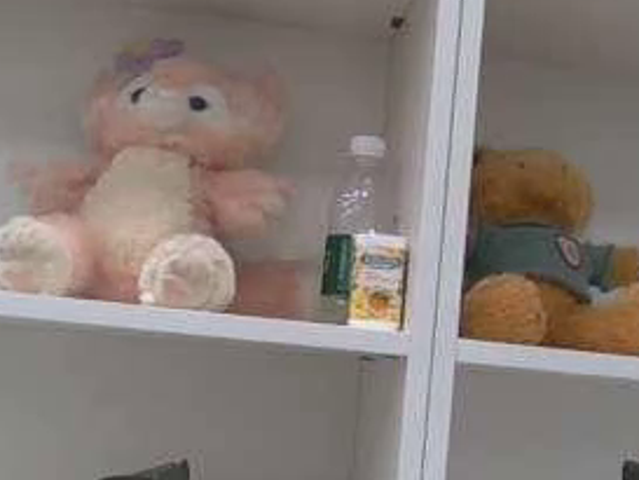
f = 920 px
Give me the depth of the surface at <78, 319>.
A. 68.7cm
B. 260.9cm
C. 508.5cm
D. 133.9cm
A.
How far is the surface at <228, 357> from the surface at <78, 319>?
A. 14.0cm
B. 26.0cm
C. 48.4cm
B.
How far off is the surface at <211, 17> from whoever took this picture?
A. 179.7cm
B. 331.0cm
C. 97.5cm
C.
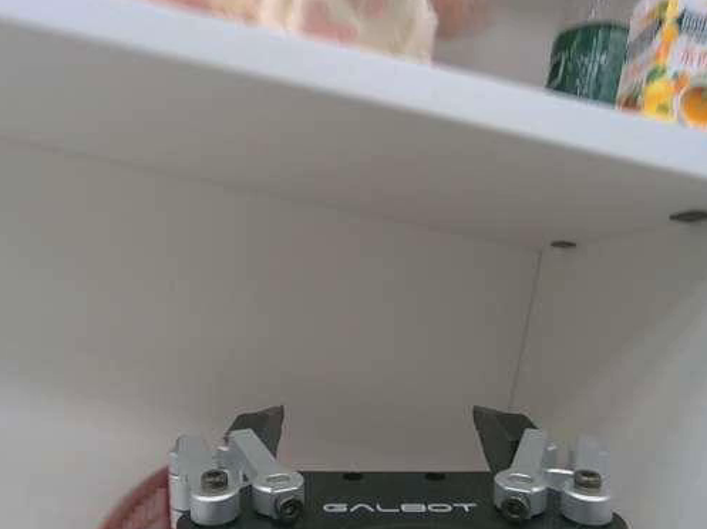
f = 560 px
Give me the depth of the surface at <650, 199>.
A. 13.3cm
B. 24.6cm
B.
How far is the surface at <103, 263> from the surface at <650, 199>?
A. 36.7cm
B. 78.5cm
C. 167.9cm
A.
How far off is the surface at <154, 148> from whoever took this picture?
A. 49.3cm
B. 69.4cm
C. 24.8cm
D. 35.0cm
D.
